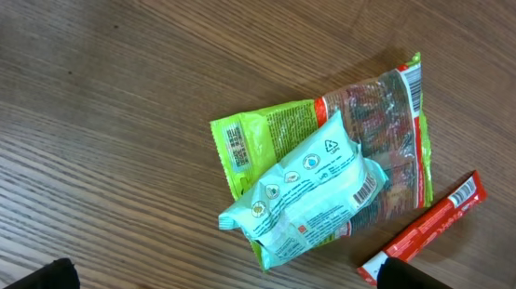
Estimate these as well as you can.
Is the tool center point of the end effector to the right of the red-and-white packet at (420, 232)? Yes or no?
No.

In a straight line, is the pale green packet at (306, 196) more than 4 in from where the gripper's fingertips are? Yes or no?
Yes.

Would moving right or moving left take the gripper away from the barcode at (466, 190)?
Left.

